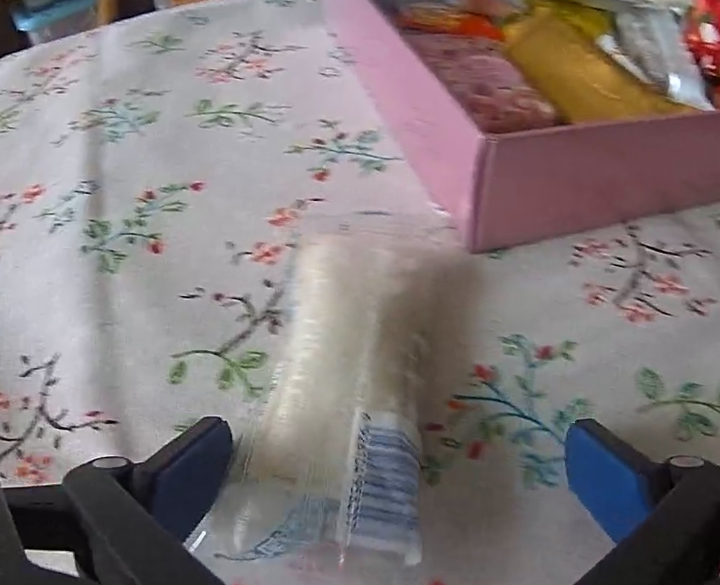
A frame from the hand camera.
> Distance from camera to the point at (165, 291): does it exceed 0.3 metres?
No.
> How far are the point at (517, 538) and the point at (387, 388) from each other?
About 0.048 metres.
> Check: the point at (549, 242) nearer than 0.32 metres to camera?
Yes.
> dist the point at (426, 385) to the point at (549, 242)?
About 0.072 metres.
